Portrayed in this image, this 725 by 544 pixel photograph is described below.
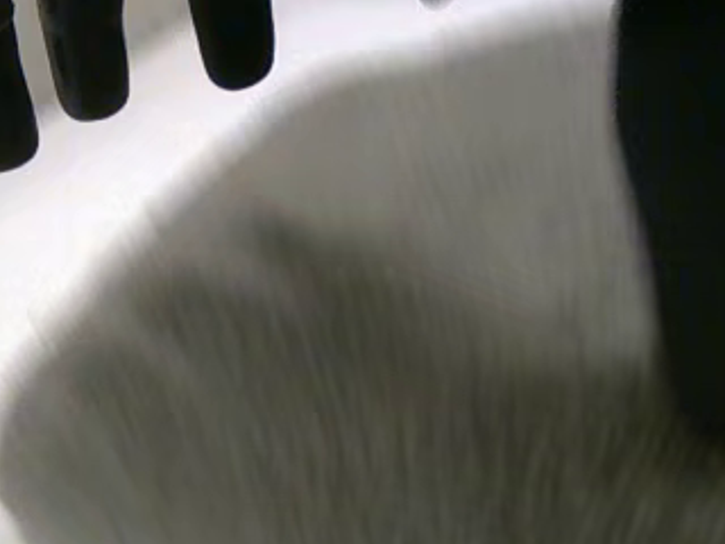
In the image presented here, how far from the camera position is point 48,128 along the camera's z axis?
61.7 cm

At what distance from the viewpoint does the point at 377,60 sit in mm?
446

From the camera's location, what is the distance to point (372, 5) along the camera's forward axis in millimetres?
536

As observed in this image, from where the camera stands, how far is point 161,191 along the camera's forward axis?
0.408 meters

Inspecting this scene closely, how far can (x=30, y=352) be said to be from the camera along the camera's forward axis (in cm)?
31.7

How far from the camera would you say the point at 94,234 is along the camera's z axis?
397mm

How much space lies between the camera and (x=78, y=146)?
1.766 feet

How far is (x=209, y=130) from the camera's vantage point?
456 millimetres
